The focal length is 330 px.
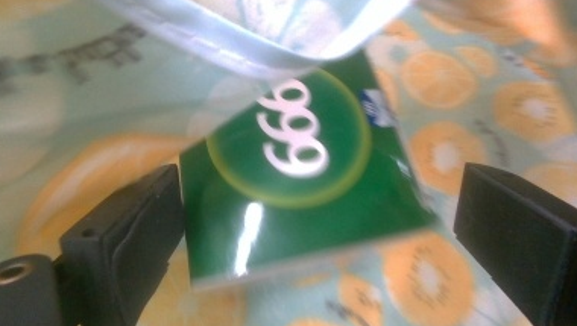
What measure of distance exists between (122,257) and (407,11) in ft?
0.847

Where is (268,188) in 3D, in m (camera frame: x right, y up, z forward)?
(-0.006, -0.008, 0.100)

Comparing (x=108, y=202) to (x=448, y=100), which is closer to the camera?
(x=108, y=202)

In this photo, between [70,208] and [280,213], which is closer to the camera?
[280,213]

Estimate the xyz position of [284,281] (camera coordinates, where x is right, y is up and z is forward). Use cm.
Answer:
(-0.2, -5.7, 16.0)

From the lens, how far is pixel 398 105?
21.0 centimetres

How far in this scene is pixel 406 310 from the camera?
0.159 meters

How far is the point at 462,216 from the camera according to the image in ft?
0.304

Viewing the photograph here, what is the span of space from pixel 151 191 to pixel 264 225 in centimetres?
3.4

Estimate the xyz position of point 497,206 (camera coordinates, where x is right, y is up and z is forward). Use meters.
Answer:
(0.050, -0.011, 0.079)

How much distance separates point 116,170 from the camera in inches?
6.84

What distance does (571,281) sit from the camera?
0.063m

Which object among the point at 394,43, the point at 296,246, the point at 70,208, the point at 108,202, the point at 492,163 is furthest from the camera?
the point at 394,43

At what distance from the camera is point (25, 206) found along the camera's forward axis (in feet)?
0.536

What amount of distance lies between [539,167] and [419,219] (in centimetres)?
14.6

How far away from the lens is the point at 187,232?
0.278ft

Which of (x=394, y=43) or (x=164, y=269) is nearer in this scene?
(x=164, y=269)

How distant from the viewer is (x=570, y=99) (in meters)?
0.220

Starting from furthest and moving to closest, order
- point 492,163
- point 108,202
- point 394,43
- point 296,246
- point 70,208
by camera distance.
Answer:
1. point 394,43
2. point 492,163
3. point 70,208
4. point 296,246
5. point 108,202

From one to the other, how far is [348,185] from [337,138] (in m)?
0.016

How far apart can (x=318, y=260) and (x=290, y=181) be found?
0.024 m

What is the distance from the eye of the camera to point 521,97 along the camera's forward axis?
218 mm

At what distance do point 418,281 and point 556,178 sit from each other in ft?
0.357
